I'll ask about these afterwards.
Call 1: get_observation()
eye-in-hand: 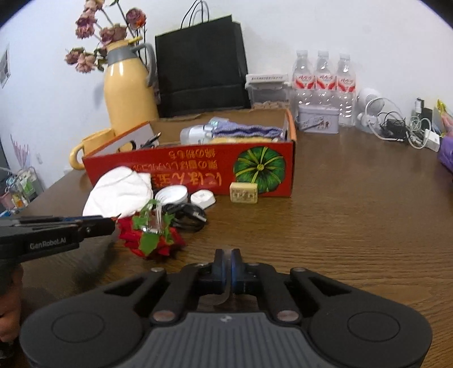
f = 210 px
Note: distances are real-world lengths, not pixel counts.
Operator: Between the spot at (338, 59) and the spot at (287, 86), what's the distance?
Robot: 9.1 in
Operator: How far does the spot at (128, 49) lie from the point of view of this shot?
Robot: 15.4 in from the camera.
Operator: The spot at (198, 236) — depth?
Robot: I'd estimate 8.3 in.
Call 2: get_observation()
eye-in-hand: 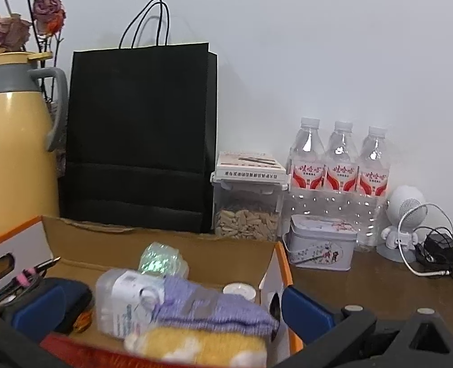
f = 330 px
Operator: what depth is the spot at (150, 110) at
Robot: Looks like 20.2 in.
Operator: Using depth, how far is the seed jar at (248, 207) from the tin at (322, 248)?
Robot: ~5.2 in
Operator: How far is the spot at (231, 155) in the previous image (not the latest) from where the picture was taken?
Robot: That's 9.0 in.
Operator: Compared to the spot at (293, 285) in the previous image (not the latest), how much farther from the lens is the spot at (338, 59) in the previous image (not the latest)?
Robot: It's 14.2 in farther away.
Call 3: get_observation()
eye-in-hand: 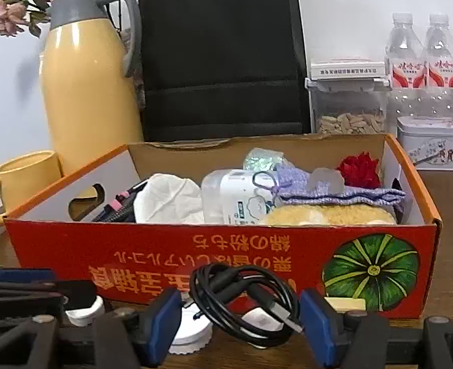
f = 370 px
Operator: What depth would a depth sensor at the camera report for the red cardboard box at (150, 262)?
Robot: Somewhere near 9.6 in.
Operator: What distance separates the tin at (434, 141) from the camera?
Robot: The tin at (434, 141) sits about 17.9 in away.
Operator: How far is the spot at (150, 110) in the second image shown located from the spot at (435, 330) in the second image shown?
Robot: ~19.7 in
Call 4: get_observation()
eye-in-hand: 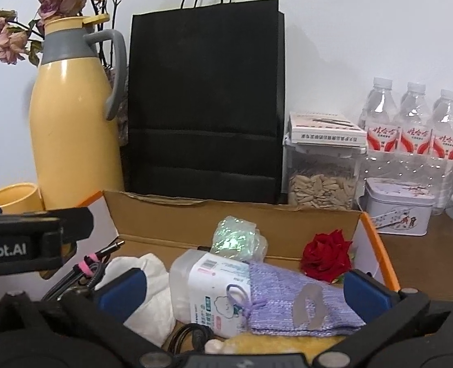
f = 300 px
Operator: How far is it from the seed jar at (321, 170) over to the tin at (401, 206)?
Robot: My estimate is 5.1 in.
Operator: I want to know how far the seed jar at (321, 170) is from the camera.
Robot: Close to 16.3 in.
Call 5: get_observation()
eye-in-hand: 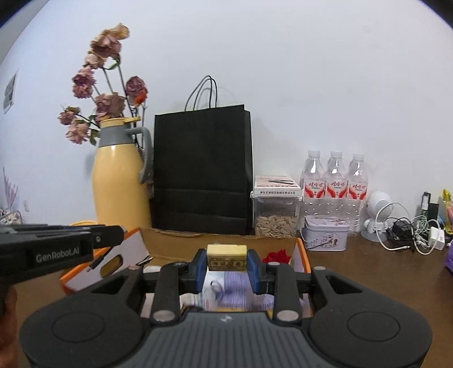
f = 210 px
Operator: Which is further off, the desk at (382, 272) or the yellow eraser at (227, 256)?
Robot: The desk is further away.
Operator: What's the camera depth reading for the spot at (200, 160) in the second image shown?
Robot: I'd say 20.1 in.
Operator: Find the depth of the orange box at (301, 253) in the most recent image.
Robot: The camera is 12.3 in from the orange box at (301, 253) in the most recent image.
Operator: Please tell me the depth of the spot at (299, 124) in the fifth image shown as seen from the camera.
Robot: Depth: 20.4 in.
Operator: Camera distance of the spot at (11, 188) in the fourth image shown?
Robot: The depth is 15.5 in.
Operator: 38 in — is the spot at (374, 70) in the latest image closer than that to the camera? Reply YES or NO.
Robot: YES
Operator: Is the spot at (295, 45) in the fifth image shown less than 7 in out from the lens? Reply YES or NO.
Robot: NO
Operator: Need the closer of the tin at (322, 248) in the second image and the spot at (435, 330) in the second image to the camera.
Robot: I'd say the spot at (435, 330) in the second image.
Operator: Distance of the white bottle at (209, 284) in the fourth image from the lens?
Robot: Close to 8.5 in.
